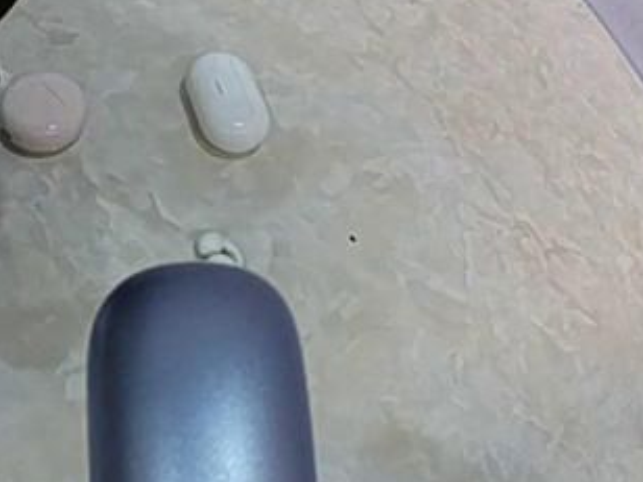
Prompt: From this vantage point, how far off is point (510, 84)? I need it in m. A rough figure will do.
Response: 0.50 meters.

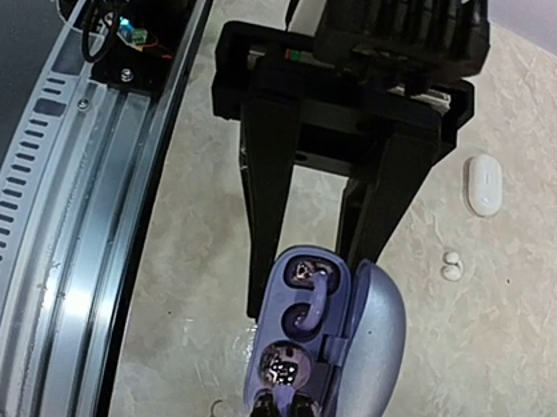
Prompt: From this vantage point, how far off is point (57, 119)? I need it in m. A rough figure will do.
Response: 0.36 meters.

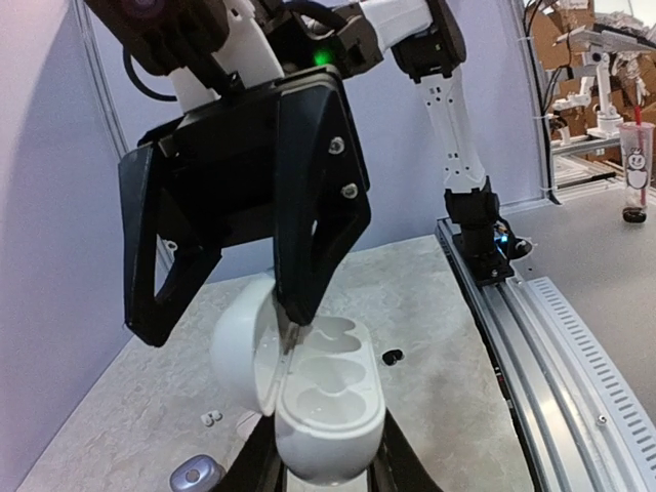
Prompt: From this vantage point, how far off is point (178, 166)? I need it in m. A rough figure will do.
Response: 0.14 meters.

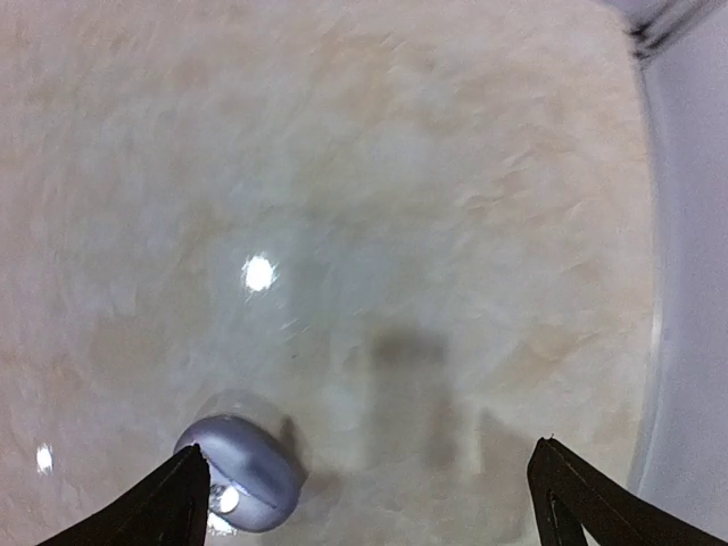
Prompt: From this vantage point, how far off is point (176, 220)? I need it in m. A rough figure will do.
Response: 0.18 meters.

